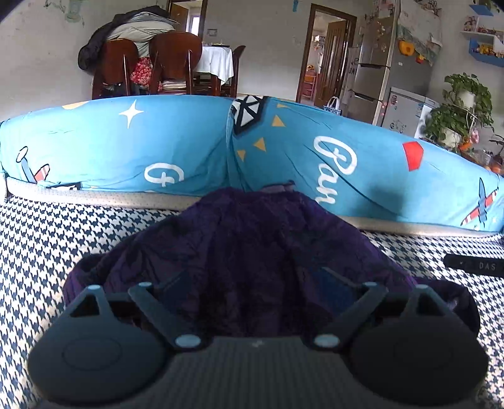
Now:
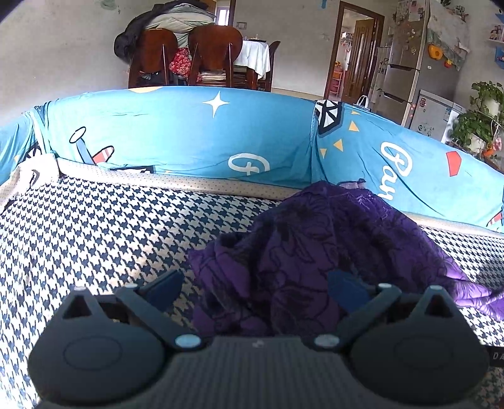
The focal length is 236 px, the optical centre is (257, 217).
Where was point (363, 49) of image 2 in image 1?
[335, 51]
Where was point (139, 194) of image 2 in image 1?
[64, 212]
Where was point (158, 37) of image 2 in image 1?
[119, 47]
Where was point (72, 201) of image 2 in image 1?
[12, 220]
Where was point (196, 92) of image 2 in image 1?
[116, 104]
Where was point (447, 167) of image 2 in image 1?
[405, 160]
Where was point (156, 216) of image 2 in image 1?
[72, 234]
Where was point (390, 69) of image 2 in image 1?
[360, 68]
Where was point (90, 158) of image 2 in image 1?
[33, 177]
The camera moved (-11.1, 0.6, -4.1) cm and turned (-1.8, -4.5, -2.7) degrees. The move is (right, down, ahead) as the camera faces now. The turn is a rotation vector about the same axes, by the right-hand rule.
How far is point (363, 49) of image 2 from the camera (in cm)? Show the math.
Same point in image 1: (335, 51)
Lens distortion: too large to triangulate
Depth by eye ≈ 321.4 cm
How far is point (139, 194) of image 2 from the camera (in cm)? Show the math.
Same point in image 1: (64, 212)
Lens distortion: too large to triangulate
Depth by eye ≈ 39.3 cm
